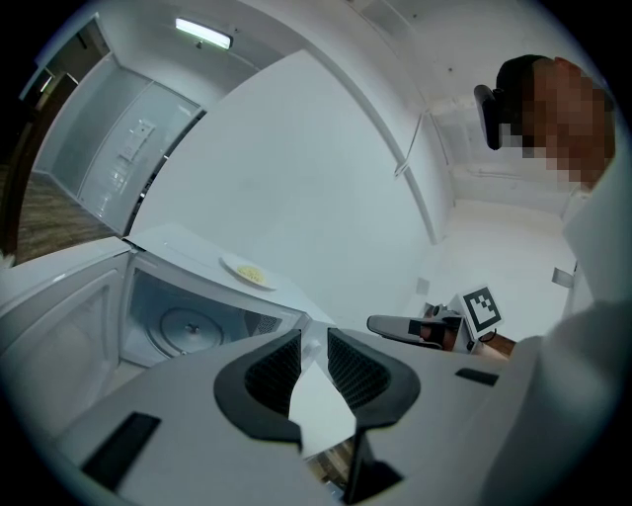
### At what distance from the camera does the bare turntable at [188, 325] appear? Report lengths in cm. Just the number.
29.4

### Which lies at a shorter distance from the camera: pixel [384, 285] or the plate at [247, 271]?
plate at [247, 271]

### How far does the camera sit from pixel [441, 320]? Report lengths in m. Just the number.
0.151

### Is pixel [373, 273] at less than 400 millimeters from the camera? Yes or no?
No

